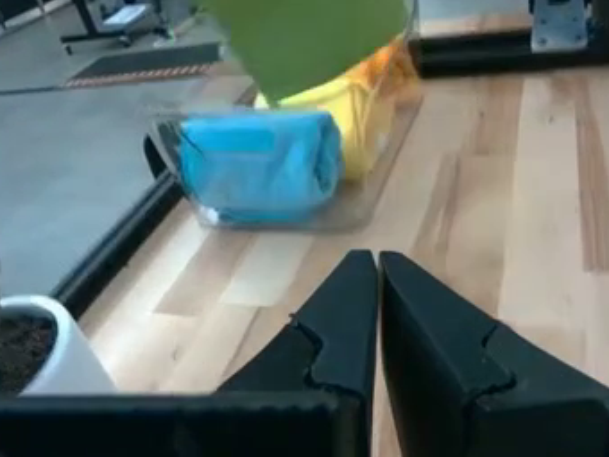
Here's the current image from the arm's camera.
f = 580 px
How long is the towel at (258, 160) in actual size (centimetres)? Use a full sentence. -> The longest side of the towel at (258, 160) is approximately 11.7 centimetres.
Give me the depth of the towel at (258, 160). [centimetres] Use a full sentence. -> The camera is separated from the towel at (258, 160) by 40.4 centimetres.
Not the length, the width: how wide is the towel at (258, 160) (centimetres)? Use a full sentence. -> The towel at (258, 160) measures 8.1 centimetres across.
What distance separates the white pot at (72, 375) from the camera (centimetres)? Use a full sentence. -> From where the picture was taken, the white pot at (72, 375) is about 26.7 centimetres away.
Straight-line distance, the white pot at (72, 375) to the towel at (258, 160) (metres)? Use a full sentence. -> In the real scene, the white pot at (72, 375) and the towel at (258, 160) are separated by 0.185 metres, point to point.
